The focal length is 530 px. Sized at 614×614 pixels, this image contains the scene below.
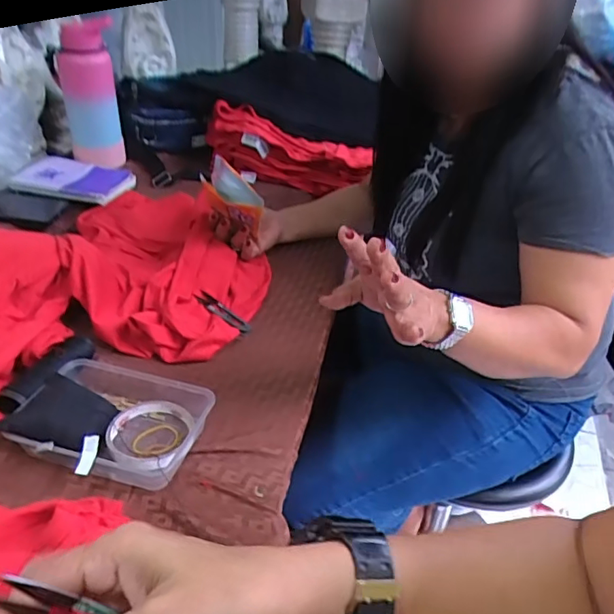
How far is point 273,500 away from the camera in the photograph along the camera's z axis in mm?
498

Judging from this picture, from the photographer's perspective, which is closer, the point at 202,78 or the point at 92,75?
the point at 92,75

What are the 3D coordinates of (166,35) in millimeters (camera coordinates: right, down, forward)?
(-316, -609, 1188)

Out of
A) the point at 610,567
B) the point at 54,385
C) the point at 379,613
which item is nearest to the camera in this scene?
the point at 379,613

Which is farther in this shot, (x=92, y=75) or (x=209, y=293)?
(x=92, y=75)

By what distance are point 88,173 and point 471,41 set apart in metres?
0.743

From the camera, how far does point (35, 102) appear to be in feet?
3.343

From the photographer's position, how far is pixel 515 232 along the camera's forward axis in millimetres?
608

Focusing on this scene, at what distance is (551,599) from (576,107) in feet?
1.598

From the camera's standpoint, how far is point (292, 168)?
104.4 cm

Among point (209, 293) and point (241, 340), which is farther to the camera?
point (209, 293)

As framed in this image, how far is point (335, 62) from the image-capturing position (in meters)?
1.555

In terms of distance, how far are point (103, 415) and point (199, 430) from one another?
0.308 ft

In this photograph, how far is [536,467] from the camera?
748 millimetres

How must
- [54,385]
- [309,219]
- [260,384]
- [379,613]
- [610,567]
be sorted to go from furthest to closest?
[309,219]
[260,384]
[54,385]
[610,567]
[379,613]

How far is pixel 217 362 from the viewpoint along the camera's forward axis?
648 millimetres

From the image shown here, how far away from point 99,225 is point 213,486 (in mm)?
526

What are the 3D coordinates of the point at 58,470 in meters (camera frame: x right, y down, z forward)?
(-0.236, 0.155, 0.506)

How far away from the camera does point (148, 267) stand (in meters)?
0.783

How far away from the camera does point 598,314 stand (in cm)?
57.2

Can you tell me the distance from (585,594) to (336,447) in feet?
1.443

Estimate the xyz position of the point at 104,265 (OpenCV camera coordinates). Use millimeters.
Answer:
(-269, -55, 705)

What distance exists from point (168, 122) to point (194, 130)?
6.1 centimetres
